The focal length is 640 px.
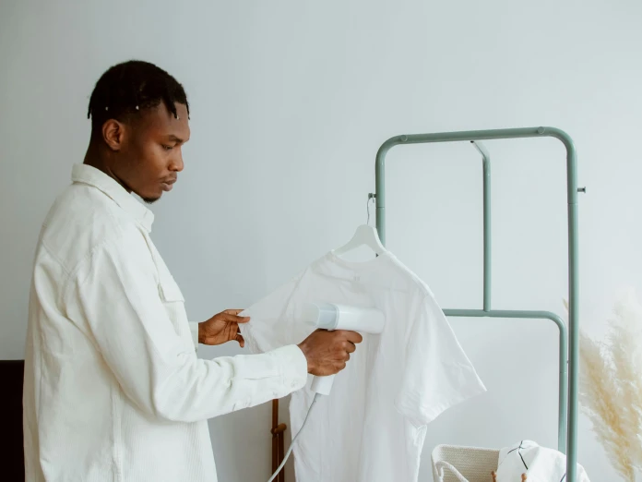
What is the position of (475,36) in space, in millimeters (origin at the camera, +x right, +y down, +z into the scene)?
(473, -625, 1939)

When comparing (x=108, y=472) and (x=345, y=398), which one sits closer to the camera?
(x=108, y=472)

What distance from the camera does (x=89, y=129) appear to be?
2.24m

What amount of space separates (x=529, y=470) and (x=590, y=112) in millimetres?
1031

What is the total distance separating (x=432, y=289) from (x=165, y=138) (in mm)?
1114

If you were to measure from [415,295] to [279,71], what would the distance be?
43.6 inches

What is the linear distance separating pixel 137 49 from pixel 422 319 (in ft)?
5.03

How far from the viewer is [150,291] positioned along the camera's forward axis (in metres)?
1.01

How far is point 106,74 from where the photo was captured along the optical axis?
43.6 inches

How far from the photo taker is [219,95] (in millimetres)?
2160

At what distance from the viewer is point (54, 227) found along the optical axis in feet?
3.36

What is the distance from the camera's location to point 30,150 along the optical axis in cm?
229

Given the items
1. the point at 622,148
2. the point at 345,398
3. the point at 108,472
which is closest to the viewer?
the point at 108,472

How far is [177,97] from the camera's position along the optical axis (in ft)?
3.73

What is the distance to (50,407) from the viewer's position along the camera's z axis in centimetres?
102

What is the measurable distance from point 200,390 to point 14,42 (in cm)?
188

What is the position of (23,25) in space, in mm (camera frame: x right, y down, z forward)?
(-1079, -782, 2325)

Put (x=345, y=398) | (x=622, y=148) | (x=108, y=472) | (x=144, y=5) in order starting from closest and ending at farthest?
1. (x=108, y=472)
2. (x=345, y=398)
3. (x=622, y=148)
4. (x=144, y=5)

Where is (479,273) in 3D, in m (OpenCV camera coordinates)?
(0.48, 0.10, 1.94)

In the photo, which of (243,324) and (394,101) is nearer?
(243,324)

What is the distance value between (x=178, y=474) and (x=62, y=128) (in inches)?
62.4

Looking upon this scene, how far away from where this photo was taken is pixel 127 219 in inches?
41.2
